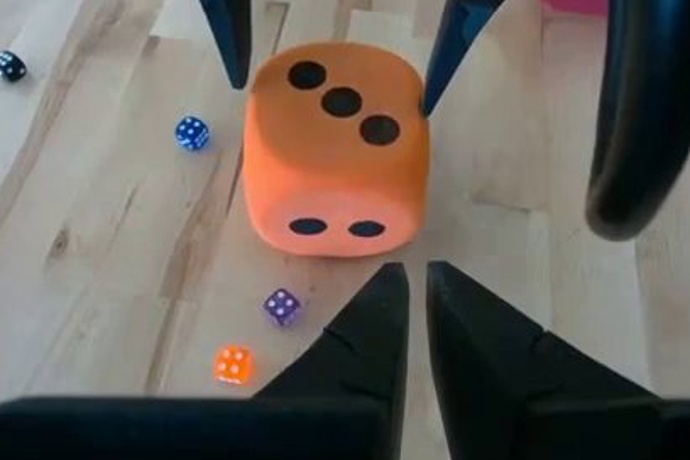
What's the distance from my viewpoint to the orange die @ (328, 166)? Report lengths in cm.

22.2 cm.

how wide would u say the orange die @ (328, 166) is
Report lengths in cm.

7.8 cm.

